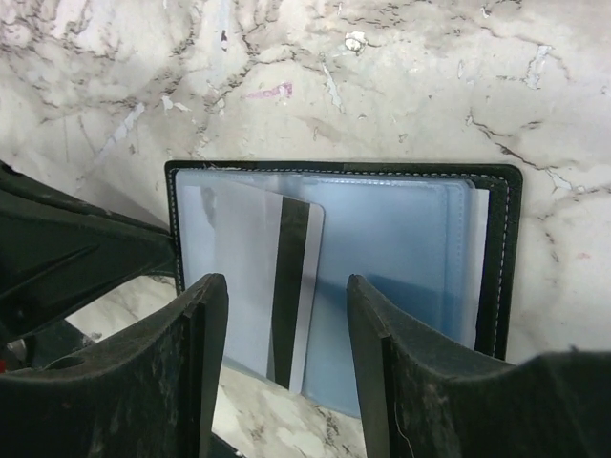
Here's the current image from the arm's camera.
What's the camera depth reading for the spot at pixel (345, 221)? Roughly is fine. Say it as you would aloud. one hundred fifty-six millimetres
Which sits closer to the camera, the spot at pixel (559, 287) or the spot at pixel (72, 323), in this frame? the spot at pixel (559, 287)
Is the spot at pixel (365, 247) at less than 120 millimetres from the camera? nope
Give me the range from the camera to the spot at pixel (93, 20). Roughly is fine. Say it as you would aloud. two hundred sixteen millimetres
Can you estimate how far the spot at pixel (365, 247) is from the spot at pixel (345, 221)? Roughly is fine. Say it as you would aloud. twelve millimetres
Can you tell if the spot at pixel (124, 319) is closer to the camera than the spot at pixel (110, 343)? nope
